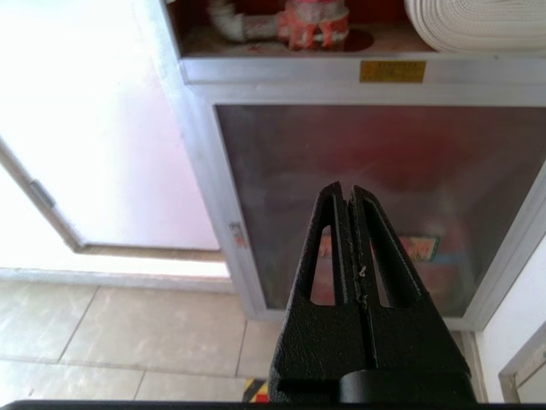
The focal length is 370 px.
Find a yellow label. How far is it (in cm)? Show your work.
Pixel: (378, 72)
Opposite edges: (360, 71), (424, 71)
Apparent size = 424 - 360 = 64 px
Physical size ≈ 8.9 cm
Depth = focal length · physical size / apparent size = 370 · 8.9 / 64 = 51.5 cm
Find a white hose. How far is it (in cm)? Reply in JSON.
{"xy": [464, 26], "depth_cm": 50.1}
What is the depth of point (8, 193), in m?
1.06
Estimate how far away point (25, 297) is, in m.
1.36
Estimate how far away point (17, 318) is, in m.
1.30
